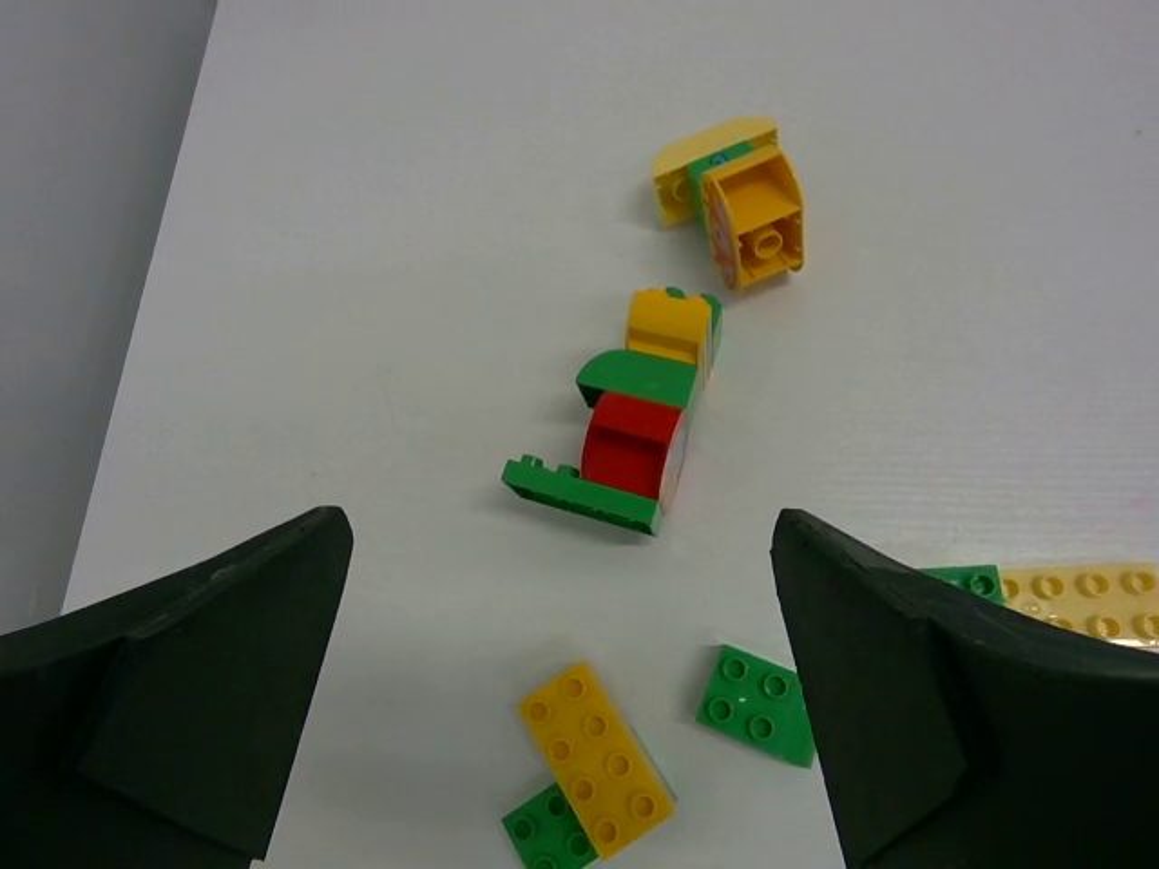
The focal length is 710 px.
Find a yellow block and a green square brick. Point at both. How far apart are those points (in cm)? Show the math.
Yellow block: at (609, 779), depth: about 26.0 cm
Green square brick: at (754, 701), depth: about 26.8 cm
Gap in the image plane: about 6.1 cm
Depth gap = 26.8 - 26.0 = 0.8 cm
Distance = sqrt(gap in the image plane^2 + depth gap^2) = sqrt(6.1^2 + 0.8^2) = 6.2 cm
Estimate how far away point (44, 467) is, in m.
0.41
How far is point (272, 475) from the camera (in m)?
0.35
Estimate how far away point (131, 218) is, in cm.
47.4
